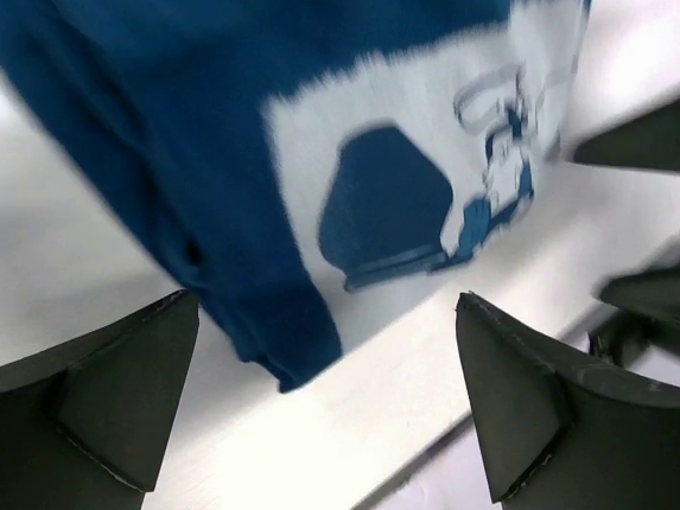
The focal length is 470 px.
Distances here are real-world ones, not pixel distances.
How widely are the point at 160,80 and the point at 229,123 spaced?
0.077 feet

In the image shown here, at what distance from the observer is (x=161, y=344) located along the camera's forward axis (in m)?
0.12

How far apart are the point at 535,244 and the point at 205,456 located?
0.829 ft

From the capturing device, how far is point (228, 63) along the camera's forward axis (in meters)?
0.14

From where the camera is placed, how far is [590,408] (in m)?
0.07

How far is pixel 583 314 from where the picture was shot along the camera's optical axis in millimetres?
408

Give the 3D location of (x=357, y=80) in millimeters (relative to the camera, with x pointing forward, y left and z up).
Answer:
(162, -6, 61)

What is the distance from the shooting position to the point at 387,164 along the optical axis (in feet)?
0.59

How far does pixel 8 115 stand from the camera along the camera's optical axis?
14.5cm

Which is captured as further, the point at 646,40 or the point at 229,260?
the point at 646,40

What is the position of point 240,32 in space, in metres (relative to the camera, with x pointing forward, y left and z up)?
(0.140, 0.030, 0.067)

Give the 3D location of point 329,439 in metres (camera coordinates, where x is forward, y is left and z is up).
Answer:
(0.278, 0.006, -0.110)

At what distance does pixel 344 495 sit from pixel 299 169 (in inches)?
9.25

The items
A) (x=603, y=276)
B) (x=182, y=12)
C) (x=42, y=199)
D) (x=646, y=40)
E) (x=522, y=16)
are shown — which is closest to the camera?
(x=182, y=12)

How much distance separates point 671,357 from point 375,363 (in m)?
0.34

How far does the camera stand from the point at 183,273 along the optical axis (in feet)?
0.58

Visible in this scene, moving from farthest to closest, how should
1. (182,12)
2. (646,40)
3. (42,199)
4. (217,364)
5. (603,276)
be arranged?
(603,276) → (646,40) → (217,364) → (42,199) → (182,12)

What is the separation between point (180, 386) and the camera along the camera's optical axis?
13.9 centimetres

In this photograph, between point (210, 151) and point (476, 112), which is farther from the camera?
point (476, 112)

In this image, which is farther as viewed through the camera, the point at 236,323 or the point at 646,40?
the point at 646,40

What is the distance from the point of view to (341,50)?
6.12 inches

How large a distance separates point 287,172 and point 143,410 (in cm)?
9.0

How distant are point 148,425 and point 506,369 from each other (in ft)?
0.28
